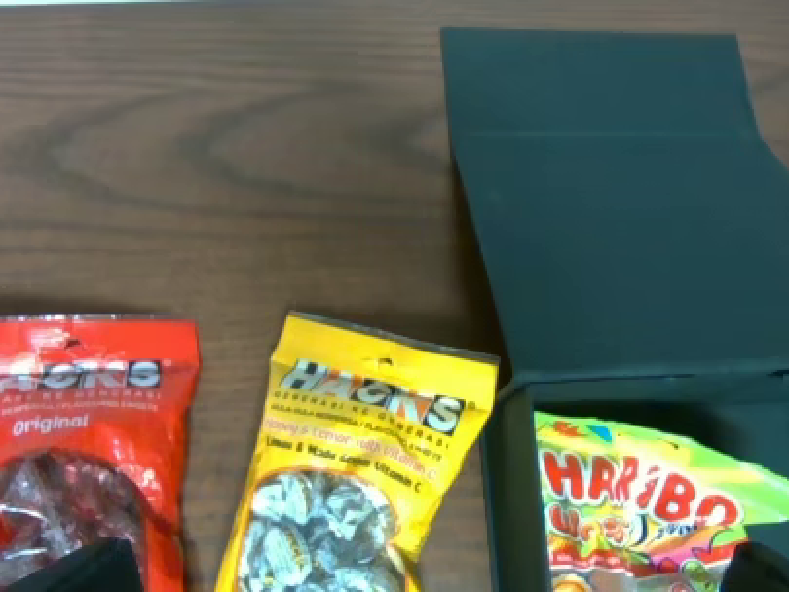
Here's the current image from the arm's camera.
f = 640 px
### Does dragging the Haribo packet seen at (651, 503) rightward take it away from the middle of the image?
Yes.

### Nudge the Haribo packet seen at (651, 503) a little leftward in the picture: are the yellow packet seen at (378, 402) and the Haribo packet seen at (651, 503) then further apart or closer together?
Closer together.

